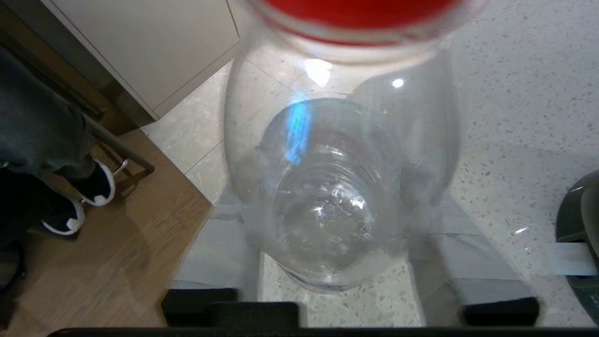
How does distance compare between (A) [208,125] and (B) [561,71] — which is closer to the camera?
(B) [561,71]

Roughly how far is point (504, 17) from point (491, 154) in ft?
0.485

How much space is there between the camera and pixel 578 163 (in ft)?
0.721

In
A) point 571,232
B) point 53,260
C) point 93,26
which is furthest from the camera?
point 53,260

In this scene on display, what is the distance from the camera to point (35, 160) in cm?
62.1

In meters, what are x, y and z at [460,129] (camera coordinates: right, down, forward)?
(0.128, -0.034, 0.238)

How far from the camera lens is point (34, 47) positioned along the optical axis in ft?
3.548

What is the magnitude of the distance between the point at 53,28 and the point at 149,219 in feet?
2.308

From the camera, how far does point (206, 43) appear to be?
4.191 feet

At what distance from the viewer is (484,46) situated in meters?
0.269

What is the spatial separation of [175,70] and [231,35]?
29.8 cm

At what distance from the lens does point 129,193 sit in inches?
46.84

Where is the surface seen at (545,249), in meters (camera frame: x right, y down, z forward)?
(0.163, 0.050, 0.198)

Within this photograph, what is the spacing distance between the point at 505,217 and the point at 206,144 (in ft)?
3.819

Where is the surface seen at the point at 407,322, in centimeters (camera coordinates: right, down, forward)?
(7.0, 9.6, 19.3)

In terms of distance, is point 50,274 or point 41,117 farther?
point 50,274

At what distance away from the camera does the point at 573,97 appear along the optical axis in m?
0.242

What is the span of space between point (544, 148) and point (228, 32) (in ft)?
4.402

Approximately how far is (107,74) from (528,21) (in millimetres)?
1336

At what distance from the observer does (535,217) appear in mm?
207

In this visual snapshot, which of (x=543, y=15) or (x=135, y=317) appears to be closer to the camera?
(x=543, y=15)

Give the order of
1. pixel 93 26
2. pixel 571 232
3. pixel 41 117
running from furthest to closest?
pixel 93 26 > pixel 41 117 > pixel 571 232

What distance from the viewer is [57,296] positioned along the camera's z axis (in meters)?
1.078
